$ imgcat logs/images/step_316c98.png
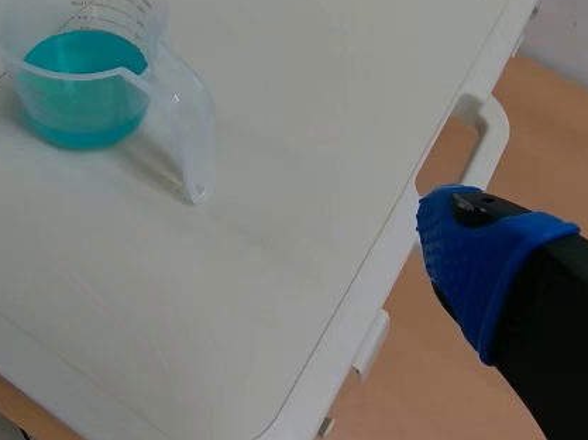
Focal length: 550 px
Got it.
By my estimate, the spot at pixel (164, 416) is 272 millimetres from the camera.
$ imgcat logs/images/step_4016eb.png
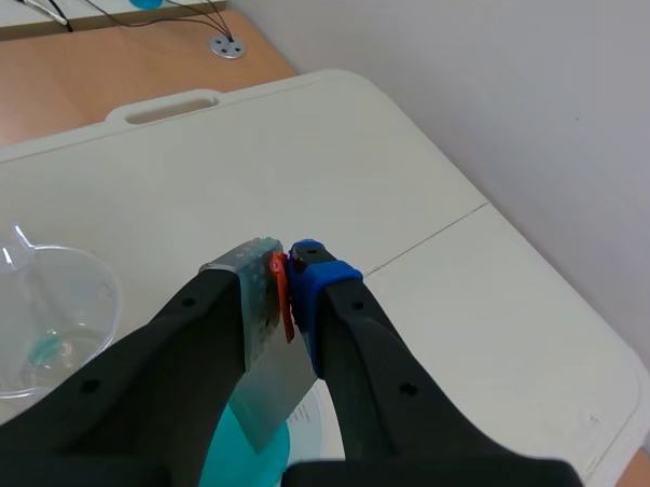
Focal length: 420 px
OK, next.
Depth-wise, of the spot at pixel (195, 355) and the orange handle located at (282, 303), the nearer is the spot at pixel (195, 355).
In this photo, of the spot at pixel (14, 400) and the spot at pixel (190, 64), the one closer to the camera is the spot at pixel (14, 400).
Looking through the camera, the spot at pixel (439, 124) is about 679 millimetres away.
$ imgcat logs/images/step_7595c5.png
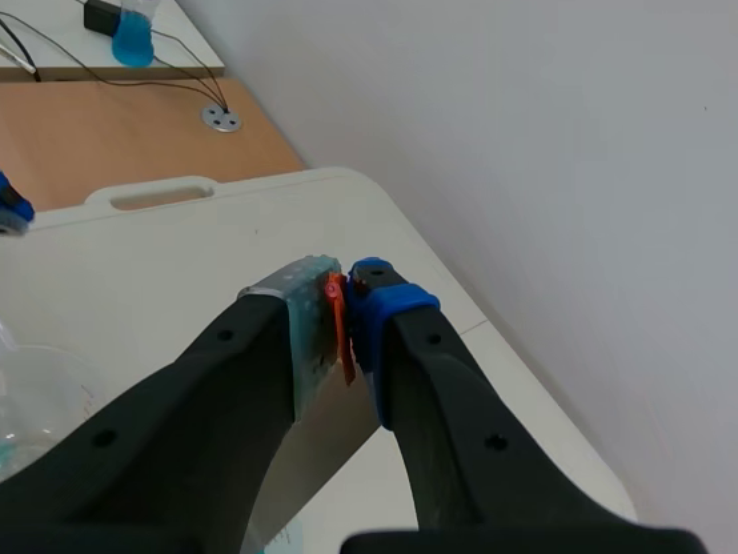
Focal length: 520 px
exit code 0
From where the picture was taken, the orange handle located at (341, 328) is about 126 millimetres away.
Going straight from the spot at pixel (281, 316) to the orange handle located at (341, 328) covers 26 millimetres.
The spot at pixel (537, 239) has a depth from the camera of 686 millimetres.
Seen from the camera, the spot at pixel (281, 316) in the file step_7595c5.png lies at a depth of 102 millimetres.
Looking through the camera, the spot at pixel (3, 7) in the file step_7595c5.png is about 884 millimetres away.
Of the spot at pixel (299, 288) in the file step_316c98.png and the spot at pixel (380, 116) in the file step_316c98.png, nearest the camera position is the spot at pixel (299, 288) in the file step_316c98.png.
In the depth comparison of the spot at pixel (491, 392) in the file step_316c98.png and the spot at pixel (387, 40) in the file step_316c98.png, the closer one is the spot at pixel (387, 40) in the file step_316c98.png.
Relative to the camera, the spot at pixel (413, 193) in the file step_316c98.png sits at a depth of 365 millimetres.
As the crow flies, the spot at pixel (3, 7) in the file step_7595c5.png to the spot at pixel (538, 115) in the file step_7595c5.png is 898 millimetres.
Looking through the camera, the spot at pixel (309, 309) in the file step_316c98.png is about 314 millimetres away.
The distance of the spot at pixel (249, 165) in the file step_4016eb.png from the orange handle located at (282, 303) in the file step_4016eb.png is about 336 millimetres.
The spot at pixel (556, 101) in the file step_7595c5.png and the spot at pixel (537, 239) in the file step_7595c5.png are 177 millimetres apart.
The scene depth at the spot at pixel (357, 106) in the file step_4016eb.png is 539 millimetres.
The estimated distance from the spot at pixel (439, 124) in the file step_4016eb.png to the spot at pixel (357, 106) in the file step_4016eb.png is 201 millimetres.
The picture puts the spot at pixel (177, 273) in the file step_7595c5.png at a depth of 483 millimetres.
